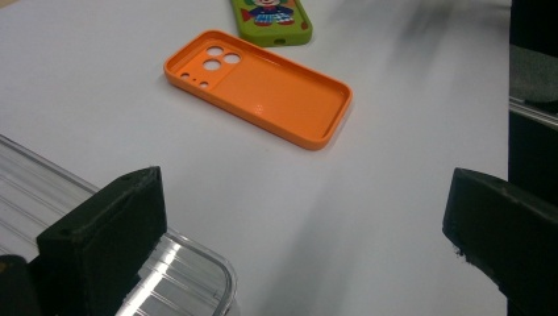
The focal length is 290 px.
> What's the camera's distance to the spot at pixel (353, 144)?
223 millimeters.
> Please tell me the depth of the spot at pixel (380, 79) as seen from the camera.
268 millimeters.
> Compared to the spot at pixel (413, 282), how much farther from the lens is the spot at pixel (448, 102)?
90 millimeters.
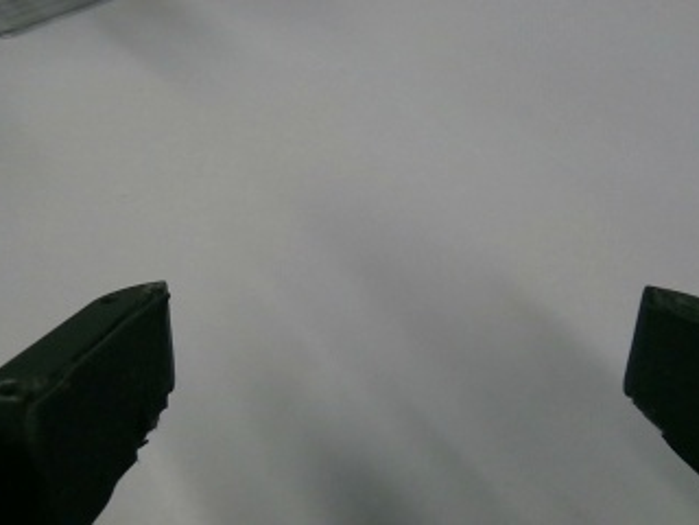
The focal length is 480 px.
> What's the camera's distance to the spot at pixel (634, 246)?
179 millimeters.
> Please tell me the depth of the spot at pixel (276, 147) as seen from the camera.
216 millimeters.
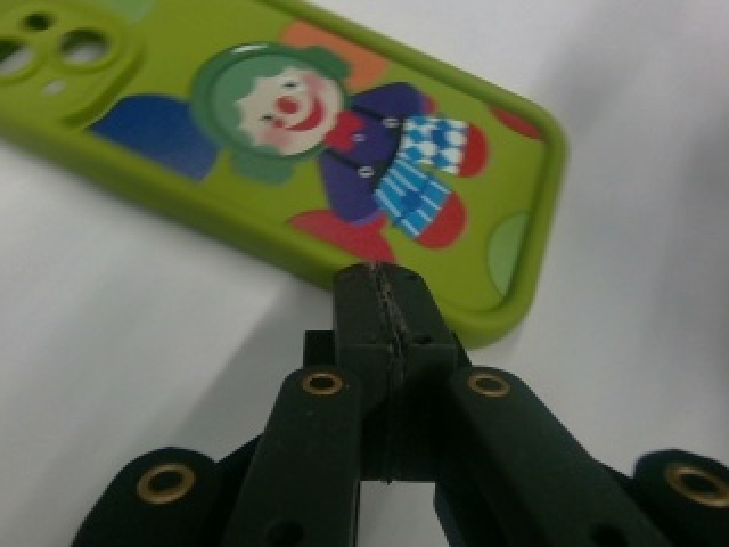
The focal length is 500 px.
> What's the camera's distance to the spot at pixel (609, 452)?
120 millimeters.
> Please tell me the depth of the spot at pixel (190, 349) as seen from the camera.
105 millimeters.
